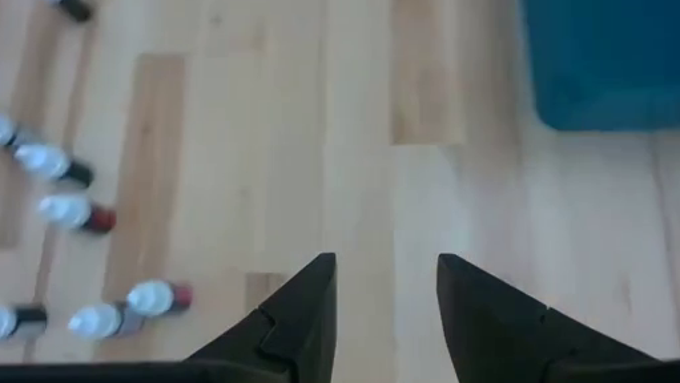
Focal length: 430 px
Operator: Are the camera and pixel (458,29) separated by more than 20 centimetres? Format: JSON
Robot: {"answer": true}
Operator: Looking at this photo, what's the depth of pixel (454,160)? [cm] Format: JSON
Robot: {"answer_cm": 26.7}
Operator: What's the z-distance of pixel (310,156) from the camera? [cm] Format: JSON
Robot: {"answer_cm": 27.5}
